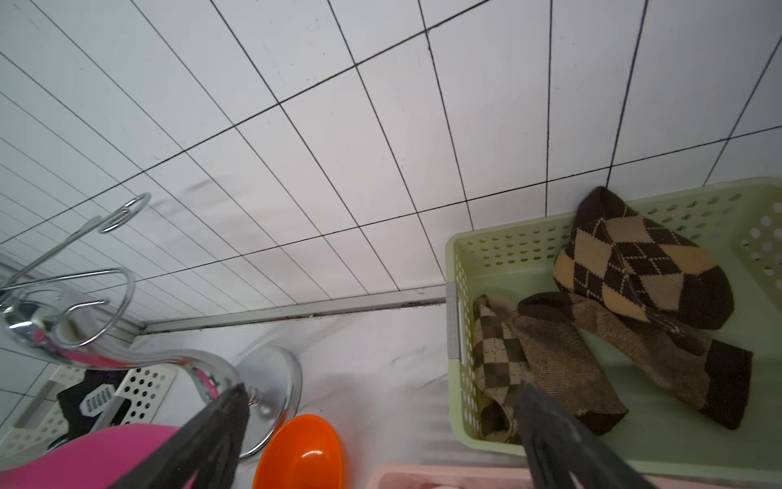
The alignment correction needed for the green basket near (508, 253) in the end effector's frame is 6.4 inches to the right and 3.1 inches down.
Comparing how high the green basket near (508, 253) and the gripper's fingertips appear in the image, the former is higher.
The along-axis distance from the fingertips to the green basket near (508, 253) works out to 9.7 inches.
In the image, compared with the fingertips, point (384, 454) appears lower.
